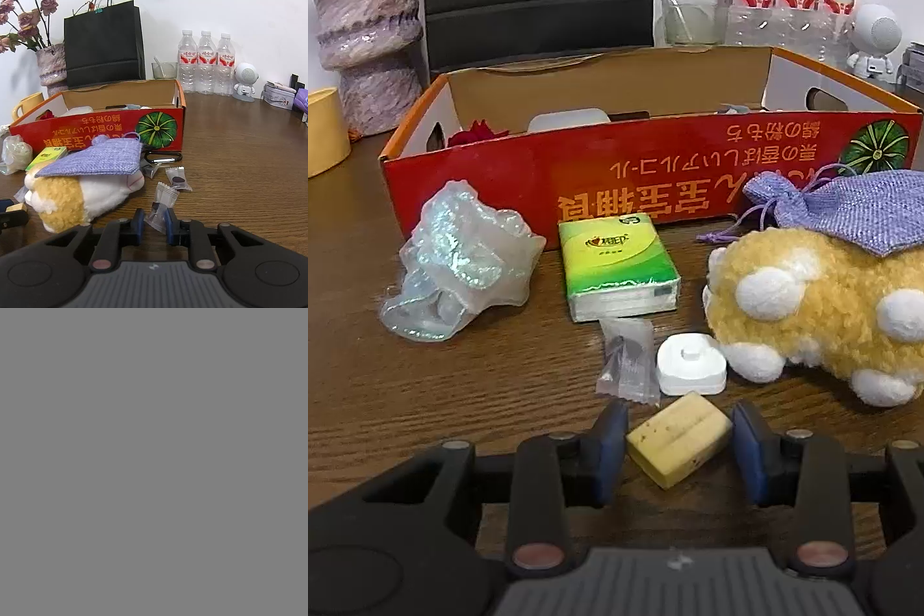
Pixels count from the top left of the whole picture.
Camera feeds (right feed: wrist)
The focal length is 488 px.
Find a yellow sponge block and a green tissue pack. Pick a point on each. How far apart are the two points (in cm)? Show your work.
Yellow sponge block: pixel (678, 439), depth ≈ 15.5 cm
Green tissue pack: pixel (616, 266), depth ≈ 22.1 cm
Gap in the image plane ≈ 6.7 cm
Depth gap = 22.1 − 15.5 = 6.6 cm
Total distance = √(gap in the image plane² + depth gap²) = √(6.7² + 6.6²) = 9.4 cm
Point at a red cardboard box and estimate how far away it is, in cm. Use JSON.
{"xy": [659, 172], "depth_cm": 25.5}
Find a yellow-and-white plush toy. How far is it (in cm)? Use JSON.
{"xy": [841, 308], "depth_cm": 16.4}
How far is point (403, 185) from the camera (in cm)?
21.2
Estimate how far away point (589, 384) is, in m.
0.19
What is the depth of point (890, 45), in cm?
60.7
